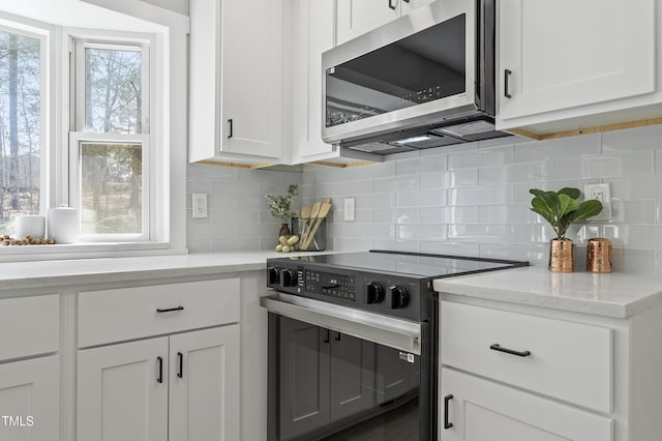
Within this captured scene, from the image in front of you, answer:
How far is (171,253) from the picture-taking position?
2307 millimetres

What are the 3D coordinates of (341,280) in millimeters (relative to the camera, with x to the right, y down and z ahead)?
(38, 206, 1557)

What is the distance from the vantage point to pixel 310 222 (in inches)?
99.5

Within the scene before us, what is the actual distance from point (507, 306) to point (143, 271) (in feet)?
3.94

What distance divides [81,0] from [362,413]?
2110mm

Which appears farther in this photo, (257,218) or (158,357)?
(257,218)

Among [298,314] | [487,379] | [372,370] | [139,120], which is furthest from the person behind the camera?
[139,120]

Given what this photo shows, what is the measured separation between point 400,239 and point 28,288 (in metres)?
1.53

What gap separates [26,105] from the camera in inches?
83.8

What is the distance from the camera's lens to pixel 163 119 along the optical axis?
7.84ft

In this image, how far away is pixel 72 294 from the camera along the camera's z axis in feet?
4.85

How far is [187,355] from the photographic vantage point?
172cm

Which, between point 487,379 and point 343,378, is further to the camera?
point 343,378

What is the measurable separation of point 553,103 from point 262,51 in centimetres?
148

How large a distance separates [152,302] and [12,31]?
150 cm

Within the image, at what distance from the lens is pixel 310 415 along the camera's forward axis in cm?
169

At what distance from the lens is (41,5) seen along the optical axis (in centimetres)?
203

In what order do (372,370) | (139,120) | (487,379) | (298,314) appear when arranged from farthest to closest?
1. (139,120)
2. (298,314)
3. (372,370)
4. (487,379)

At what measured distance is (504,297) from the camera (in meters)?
1.17

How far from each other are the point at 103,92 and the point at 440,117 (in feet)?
5.77

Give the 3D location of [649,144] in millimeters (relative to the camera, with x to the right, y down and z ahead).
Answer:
(1039, -248, 1470)

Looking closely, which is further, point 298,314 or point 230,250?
point 230,250

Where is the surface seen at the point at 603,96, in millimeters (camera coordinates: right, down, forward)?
(766, -347, 1265)
